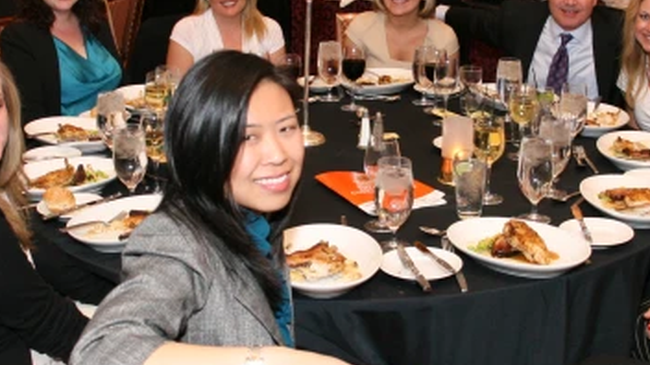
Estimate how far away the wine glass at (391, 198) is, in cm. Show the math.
Edge pixels: (394, 155), (394, 240)
Physical size ≈ 18.7 cm
Size in pixels = 240 - 155 = 85 px
Focal length ≈ 1130 px
Distance = focal length · physical size / size in pixels = 1130 · 18.7 / 85 = 248.6 cm
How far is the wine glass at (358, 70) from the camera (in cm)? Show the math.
Edge pixels: (352, 47), (354, 110)
Physical size ≈ 22.0 cm
Size in pixels = √((354 - 352)² + (110 - 47)²) = 63 px
Distance = focal length · physical size / size in pixels = 1130 · 22.0 / 63 = 394.6 cm
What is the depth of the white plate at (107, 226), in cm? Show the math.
Edge pixels: (65, 228), (158, 207)
Physical size ≈ 21.9 cm
Size in pixels = √((158 - 65)² + (228 - 207)²) = 95 px
Distance = focal length · physical size / size in pixels = 1130 · 21.9 / 95 = 260.5 cm
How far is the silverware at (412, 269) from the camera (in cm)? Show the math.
Edge pixels: (395, 242), (428, 291)
Physical size ≈ 12.3 cm
Size in pixels = √((428 - 395)² + (291 - 242)²) = 59 px
Distance = focal length · physical size / size in pixels = 1130 · 12.3 / 59 = 235.6 cm
